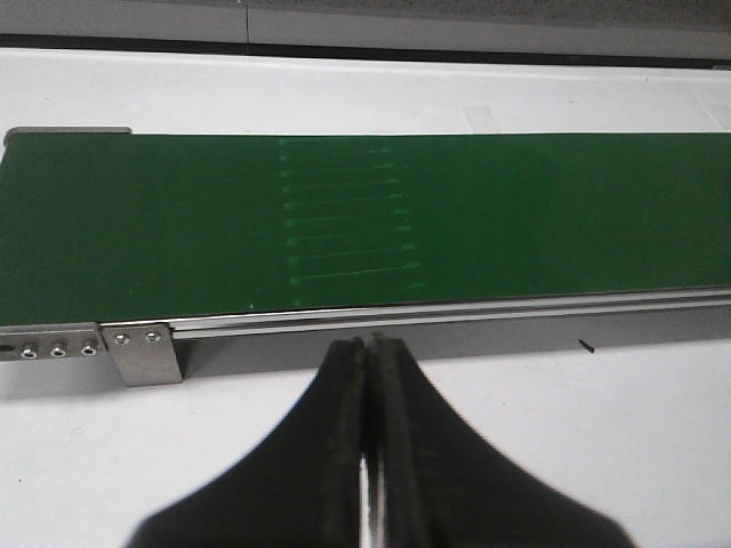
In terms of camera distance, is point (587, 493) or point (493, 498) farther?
point (587, 493)

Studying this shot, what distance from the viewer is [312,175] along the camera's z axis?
0.383 meters

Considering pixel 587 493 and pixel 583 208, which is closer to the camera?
pixel 587 493

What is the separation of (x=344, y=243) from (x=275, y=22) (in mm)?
315

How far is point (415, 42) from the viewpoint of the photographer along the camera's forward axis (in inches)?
23.44

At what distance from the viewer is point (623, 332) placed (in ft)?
1.362

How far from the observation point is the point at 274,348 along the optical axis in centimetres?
37.2

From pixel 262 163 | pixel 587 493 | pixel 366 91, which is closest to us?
pixel 587 493

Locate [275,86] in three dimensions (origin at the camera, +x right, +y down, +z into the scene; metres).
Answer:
(-0.089, -0.159, 0.549)

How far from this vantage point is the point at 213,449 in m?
0.326

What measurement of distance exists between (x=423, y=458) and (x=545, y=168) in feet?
1.225

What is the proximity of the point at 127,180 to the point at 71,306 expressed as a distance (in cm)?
9.6

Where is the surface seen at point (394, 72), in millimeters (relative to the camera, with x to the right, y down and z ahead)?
(29, -184, 586)

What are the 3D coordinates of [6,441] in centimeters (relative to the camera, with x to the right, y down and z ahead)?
(-20.2, 10.8, 31.6)

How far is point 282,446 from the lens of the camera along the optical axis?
7.7 centimetres

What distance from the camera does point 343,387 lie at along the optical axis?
3.81 inches

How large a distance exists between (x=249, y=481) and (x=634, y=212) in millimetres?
389

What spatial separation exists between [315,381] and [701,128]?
0.626 metres

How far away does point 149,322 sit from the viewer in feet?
0.983

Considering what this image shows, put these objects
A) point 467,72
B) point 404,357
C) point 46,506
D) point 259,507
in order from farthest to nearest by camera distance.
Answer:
point 467,72 > point 46,506 > point 404,357 > point 259,507

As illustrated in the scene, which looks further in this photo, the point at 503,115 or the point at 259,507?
the point at 503,115

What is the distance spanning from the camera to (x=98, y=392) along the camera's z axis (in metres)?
0.340

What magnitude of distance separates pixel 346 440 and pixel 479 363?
32.0 centimetres
